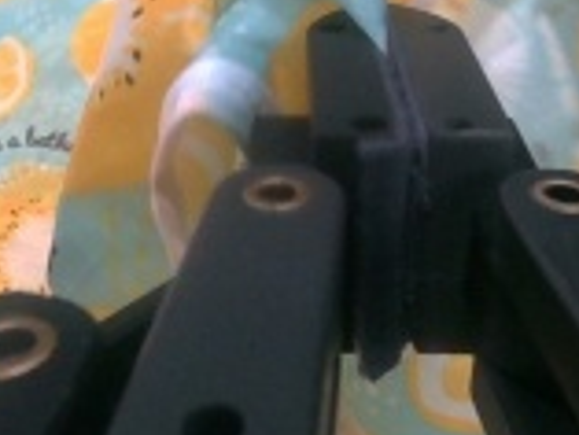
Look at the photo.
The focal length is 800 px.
Work out how far the point at (359, 134) is from the point at (473, 311). Answer in centimetres. Just the number.
2.4
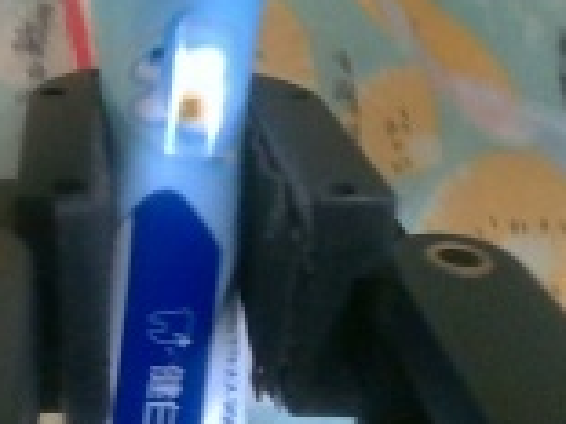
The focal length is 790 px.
Work out how far the point at (239, 159) is from the point at (450, 422). Answer in centimetres. Just the number.
4.0
